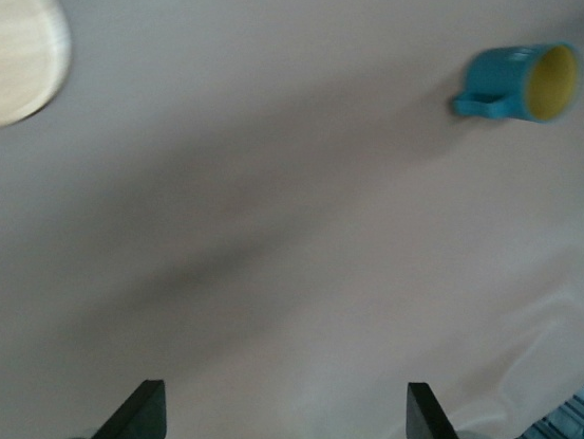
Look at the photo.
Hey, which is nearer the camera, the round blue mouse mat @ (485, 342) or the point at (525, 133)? I can't spot any round blue mouse mat.
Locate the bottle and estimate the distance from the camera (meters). There isn't a bottle in this view.
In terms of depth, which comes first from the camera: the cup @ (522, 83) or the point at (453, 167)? The cup @ (522, 83)
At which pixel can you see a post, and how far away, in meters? I can't find the post in this picture.
